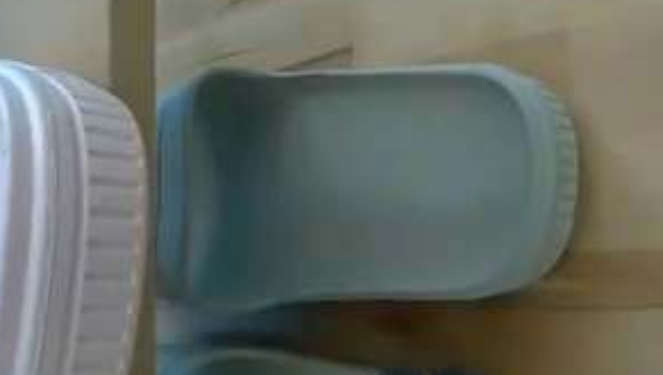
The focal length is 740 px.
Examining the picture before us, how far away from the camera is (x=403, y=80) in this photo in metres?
0.266

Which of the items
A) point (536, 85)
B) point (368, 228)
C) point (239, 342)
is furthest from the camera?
point (239, 342)

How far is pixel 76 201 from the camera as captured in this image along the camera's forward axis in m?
0.143

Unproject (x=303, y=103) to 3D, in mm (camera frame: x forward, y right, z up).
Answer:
(296, -11, 32)

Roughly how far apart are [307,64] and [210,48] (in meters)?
0.072

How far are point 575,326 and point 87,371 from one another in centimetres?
16.2

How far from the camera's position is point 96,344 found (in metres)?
0.146

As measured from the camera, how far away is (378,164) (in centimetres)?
27.4

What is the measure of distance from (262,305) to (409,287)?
0.230 ft

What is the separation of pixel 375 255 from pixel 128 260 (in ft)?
0.453

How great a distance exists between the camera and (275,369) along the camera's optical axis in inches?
11.87

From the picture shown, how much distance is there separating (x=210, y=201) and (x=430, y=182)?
10.5 cm

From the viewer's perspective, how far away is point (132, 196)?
5.90 inches

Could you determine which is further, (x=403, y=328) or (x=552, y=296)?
(x=403, y=328)

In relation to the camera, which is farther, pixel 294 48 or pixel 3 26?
pixel 294 48

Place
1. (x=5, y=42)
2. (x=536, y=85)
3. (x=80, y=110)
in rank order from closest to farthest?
(x=80, y=110) → (x=5, y=42) → (x=536, y=85)

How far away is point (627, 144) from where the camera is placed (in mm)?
234

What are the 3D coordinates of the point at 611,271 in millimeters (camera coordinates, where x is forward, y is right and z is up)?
(235, 91, -27)

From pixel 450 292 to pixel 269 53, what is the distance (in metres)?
0.158

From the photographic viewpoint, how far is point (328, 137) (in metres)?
0.289

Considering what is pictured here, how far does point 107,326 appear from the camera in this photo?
147 mm

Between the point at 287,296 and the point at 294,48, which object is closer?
the point at 287,296

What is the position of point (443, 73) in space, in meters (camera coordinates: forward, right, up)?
(0.255, 0.038, 0.038)
